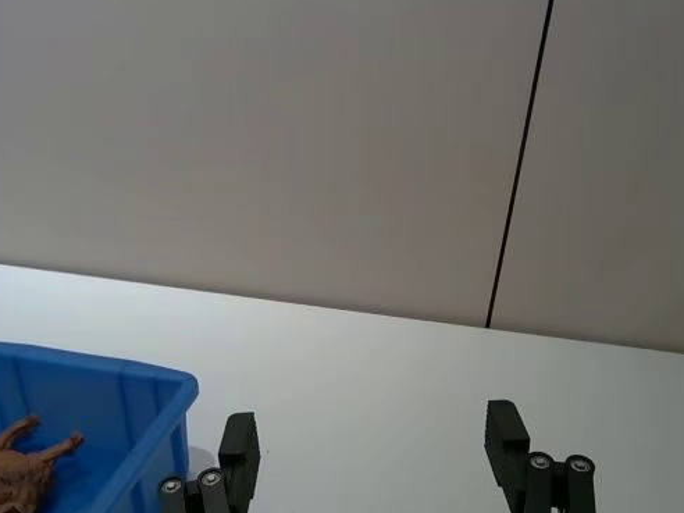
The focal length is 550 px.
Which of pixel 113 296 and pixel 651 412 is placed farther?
pixel 113 296

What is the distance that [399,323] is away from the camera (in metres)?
0.55

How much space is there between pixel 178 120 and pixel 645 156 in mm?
427

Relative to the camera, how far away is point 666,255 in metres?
0.50

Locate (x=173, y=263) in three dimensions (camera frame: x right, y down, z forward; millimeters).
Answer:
(-183, 8, 600)

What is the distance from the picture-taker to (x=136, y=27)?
503 mm

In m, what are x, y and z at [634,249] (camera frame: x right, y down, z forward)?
(0.276, -0.007, 0.508)

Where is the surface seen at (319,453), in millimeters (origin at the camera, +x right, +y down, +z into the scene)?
(-16, 142, 388)

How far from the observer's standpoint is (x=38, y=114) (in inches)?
21.78

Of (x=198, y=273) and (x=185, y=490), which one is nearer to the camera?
(x=185, y=490)

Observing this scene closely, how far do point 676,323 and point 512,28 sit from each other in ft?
1.07

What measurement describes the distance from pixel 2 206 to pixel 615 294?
65.0cm

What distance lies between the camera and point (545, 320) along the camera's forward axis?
1.812 feet

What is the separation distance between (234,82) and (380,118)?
13.8 cm

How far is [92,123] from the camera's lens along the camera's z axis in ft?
1.80

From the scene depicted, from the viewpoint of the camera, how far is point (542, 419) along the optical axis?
0.43 m

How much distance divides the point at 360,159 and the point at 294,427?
25.1 cm

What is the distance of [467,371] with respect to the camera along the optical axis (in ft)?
1.58

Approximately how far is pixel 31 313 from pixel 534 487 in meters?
0.53

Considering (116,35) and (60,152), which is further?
(60,152)

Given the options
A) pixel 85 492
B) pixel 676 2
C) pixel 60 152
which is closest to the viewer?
pixel 85 492

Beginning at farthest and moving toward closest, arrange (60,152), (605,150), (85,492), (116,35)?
(60,152), (116,35), (605,150), (85,492)

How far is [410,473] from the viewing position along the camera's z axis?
1.229 ft
